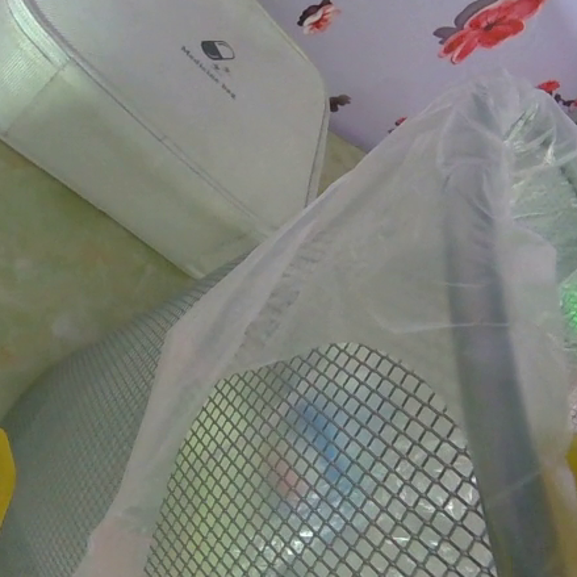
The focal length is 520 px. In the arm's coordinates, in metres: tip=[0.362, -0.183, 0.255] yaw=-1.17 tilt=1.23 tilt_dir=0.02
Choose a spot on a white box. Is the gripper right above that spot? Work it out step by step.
White box: at (130, 67)
Going straight down, the gripper lands at: (171, 443)
Error right in the picture ≈ 0.020 m (as if seen from straight overhead; perspective puts the point's pixel left of the landing spot)
Error up in the picture ≈ 0.241 m
Picture right, in the arm's axes = (cos(yaw), sin(yaw)) = (cos(-1.17), sin(-1.17)) = (0.390, -0.921)
Picture up, in the arm's axes = (-sin(yaw), cos(yaw)) = (0.921, 0.390)
Move = error right · picture right + error up · picture up = 0.020 · (0.390, -0.921) + 0.241 · (0.921, 0.390) = (0.230, 0.076) m
Goal = tip + move = (0.362, -0.183) + (0.230, 0.076) = (0.592, -0.107) m
Distance to move = √(0.230² + 0.076²) = 0.242 m
Lined up (within 0.02 m)? 0.242 ≥ 0.02, so no
